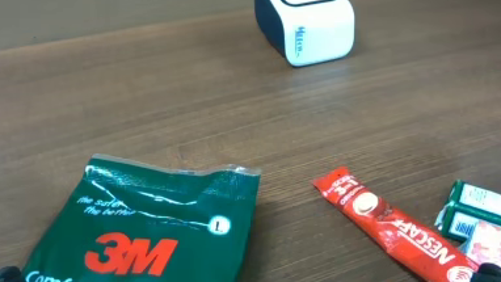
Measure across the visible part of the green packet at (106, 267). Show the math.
Physical size ≈ 13.2 cm
Edges: (27, 261), (235, 278)
Size in the image = √((235 - 27)² + (278 - 261)²) = 209 px
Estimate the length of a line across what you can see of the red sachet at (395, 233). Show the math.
Physical size ≈ 2.7 cm
Edges: (384, 250), (408, 217)
Size in the image = √((408 - 384)² + (250 - 217)²) = 41 px
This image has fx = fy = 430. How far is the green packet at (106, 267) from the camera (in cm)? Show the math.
Distance = focal length × physical size / size in the image = 430 × 13.2 / 209 = 27.2 cm
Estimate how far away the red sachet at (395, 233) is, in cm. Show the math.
Distance = focal length × physical size / size in the image = 430 × 2.7 / 41 = 28.3 cm
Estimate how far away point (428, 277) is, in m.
0.24
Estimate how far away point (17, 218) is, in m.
0.32
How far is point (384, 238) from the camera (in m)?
0.28
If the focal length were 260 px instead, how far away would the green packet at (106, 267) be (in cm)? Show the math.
Distance = focal length × physical size / size in the image = 260 × 13.2 / 209 = 16.4 cm
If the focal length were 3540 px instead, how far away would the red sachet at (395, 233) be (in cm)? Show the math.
Distance = focal length × physical size / size in the image = 3540 × 2.7 / 41 = 233.1 cm
